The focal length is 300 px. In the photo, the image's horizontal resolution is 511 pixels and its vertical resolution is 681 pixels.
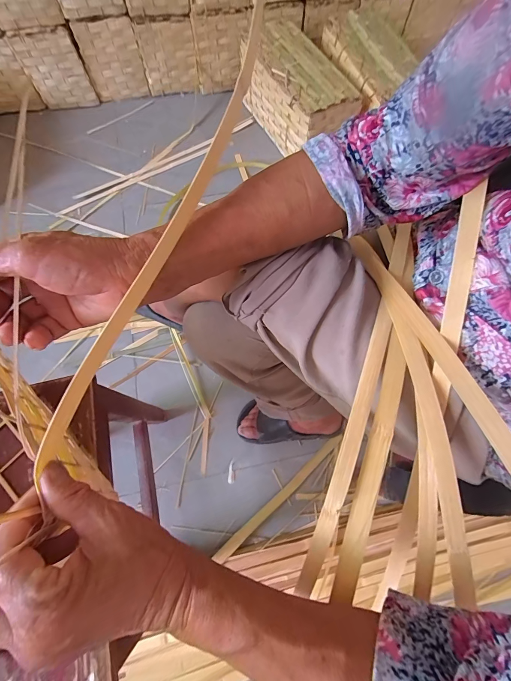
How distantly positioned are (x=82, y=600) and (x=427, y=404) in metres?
0.275

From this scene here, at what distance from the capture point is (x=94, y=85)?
1.049 meters

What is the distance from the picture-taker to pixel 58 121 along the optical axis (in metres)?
1.084

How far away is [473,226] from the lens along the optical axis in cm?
25.4

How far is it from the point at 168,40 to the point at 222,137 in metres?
0.300

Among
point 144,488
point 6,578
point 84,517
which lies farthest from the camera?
point 144,488

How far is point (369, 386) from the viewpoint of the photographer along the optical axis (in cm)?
26.1

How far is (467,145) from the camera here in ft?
0.660

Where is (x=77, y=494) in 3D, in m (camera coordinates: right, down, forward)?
(-0.120, 0.104, 0.205)

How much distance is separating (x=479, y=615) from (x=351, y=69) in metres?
1.192

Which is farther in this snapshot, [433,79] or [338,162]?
[338,162]

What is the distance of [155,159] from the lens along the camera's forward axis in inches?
39.37

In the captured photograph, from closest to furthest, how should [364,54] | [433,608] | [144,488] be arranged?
[433,608] < [144,488] < [364,54]

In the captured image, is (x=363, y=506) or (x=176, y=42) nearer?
(x=363, y=506)

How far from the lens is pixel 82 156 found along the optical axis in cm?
101.4

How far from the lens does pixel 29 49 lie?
3.183 ft

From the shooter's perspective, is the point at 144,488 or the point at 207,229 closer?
the point at 207,229

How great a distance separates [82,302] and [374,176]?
25.7 centimetres

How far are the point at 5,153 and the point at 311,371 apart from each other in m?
1.407

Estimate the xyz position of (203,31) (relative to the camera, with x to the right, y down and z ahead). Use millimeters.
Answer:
(-162, -961, 947)

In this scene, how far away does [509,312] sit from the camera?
22.3 cm

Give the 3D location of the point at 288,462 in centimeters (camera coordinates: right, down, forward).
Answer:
(7.6, 28.2, 70.0)

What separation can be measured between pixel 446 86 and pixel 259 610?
35.5 cm
